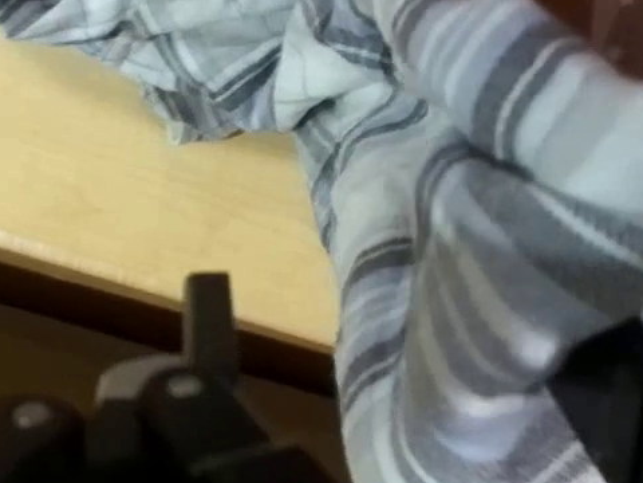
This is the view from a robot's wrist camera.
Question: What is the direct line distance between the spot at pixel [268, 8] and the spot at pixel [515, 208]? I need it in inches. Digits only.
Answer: 13.8

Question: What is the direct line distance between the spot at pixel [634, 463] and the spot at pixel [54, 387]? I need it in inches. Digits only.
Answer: 38.2

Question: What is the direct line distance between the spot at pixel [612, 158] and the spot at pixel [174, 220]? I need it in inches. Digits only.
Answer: 21.8

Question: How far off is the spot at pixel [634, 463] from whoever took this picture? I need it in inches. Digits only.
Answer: 5.6

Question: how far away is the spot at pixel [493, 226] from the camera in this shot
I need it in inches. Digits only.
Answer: 5.8

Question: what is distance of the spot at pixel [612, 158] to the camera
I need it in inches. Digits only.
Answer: 5.5

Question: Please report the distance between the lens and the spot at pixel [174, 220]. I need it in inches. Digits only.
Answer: 26.6

